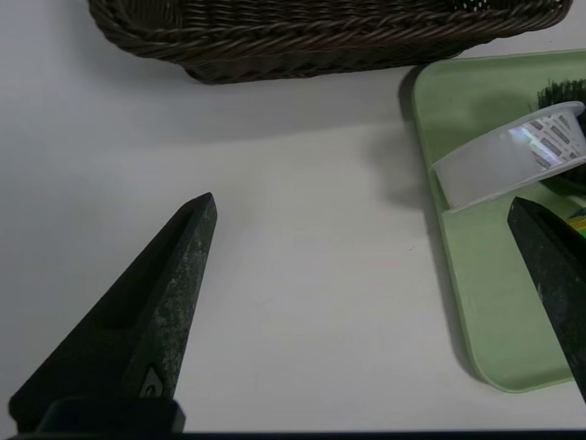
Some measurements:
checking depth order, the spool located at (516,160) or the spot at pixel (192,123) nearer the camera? The spool located at (516,160)
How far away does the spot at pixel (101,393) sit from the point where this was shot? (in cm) 6 cm
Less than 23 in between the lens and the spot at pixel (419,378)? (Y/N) Y
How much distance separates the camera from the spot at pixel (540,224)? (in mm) 100 mm
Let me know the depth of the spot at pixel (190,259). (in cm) 10 cm
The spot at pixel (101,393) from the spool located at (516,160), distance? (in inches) 9 in
